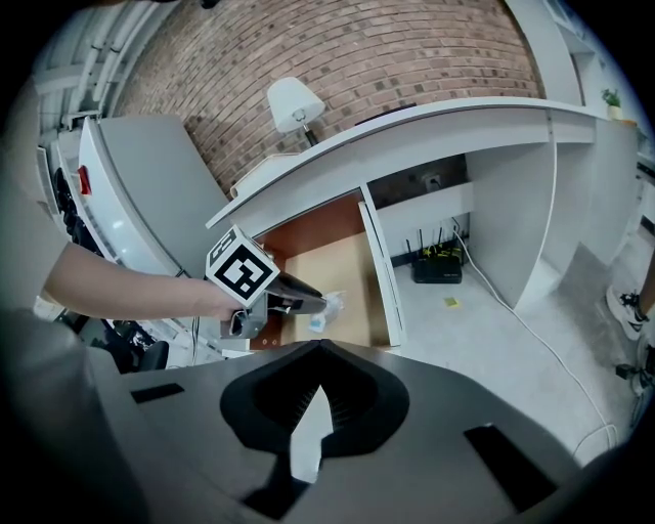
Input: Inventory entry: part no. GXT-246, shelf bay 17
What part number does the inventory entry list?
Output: GXT-246
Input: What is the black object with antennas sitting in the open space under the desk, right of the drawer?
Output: It looks like a wireless router.
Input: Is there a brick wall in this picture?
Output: Yes, there is.
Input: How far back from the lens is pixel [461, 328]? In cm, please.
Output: 52.4
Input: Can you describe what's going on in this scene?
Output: A wide, fisheye view shows an arm reaching out with a hand-held device that has a black-and-white marker cube on it, over an open drawer with a few small things inside. The drawer belongs to a long white desk set against a wall, with a lamp on top and some cabling running along the floor. Part of another person's leg and shoe shows at the far right.
